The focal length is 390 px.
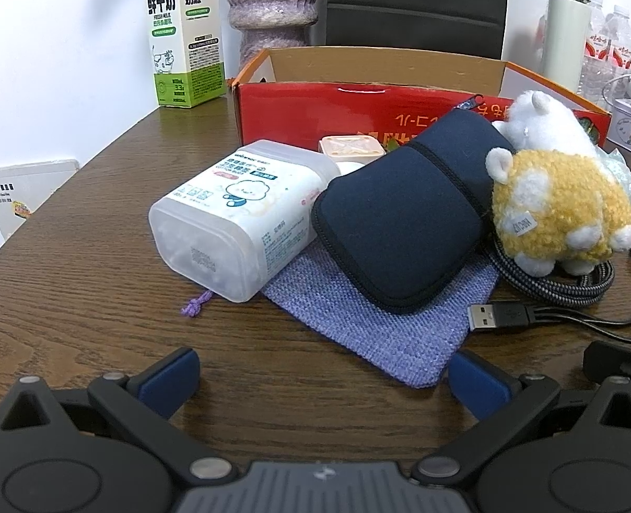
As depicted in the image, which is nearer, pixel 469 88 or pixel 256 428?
pixel 256 428

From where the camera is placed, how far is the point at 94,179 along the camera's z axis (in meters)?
0.306

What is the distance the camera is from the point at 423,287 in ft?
0.544

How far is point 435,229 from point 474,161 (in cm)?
4.9

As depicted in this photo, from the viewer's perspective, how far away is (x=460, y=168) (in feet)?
0.598

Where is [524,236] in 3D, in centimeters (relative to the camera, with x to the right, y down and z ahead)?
(9.1, -0.9, 15.4)

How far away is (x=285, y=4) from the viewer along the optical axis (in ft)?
1.460

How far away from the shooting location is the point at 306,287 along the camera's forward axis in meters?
0.184

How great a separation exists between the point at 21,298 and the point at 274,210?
0.168 meters

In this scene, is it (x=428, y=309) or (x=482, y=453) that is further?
(x=428, y=309)

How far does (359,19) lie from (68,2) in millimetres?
578

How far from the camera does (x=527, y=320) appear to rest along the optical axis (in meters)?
0.159

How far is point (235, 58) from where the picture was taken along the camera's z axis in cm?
58.0

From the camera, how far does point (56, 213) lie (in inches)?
10.35

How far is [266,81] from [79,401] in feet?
1.247

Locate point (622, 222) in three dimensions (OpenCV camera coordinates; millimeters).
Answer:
(159, -18, 156)

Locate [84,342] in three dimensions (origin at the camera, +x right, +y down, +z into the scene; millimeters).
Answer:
(-112, 41, 163)

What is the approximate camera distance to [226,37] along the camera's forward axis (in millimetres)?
556

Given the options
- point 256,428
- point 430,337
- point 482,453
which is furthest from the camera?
point 430,337

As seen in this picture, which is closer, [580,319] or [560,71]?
[580,319]

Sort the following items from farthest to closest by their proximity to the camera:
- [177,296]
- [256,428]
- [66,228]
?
[66,228], [177,296], [256,428]

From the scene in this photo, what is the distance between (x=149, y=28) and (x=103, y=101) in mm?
326

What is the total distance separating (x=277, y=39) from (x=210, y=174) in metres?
0.400
